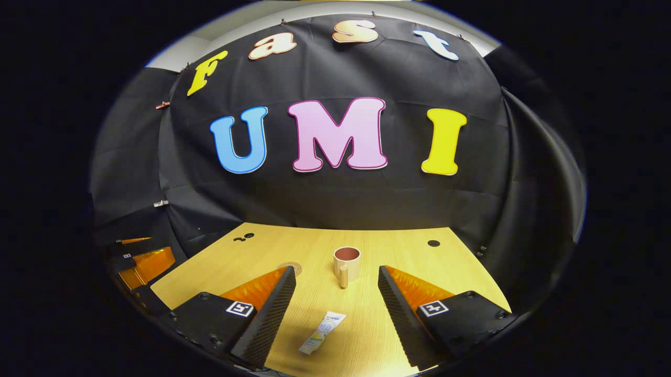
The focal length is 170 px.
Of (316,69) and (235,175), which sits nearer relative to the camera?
(316,69)

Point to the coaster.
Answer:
(298, 269)

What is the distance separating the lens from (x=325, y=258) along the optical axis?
0.564 metres

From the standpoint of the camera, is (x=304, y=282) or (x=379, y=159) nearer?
(x=304, y=282)

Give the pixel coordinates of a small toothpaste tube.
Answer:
[322,332]

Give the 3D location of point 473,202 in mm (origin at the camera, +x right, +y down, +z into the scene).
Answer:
(632, 49, 594)

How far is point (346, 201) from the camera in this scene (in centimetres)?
69.1

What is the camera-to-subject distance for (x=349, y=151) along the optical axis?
1.953ft

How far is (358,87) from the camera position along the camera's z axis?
49.0cm

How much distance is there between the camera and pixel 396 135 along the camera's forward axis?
21.75 inches

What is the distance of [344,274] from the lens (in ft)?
1.241

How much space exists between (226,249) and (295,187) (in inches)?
18.01

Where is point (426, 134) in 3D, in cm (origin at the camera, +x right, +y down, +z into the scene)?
(33.4, -24.6, 53.0)

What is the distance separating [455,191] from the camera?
59.5 centimetres

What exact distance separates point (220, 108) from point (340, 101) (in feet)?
1.781

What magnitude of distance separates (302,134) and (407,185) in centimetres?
45.8

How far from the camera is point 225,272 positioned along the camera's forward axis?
0.448 m

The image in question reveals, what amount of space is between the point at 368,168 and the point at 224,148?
64.4 cm

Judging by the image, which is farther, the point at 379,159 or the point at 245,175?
the point at 245,175
